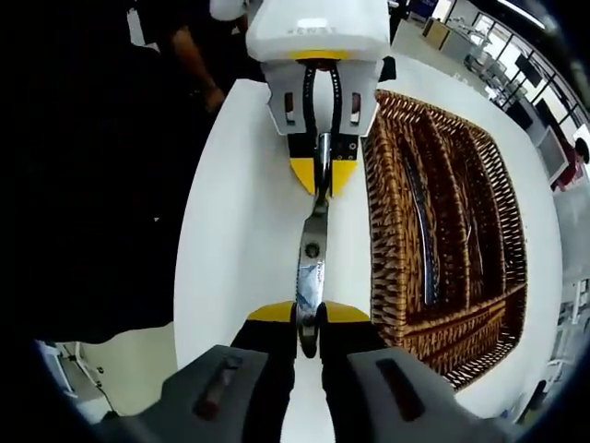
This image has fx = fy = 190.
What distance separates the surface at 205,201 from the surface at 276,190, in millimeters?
Somewhere around 79 millimeters.

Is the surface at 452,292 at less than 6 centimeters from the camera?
No

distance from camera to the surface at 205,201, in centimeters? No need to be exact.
Its depth is about 19 centimeters.

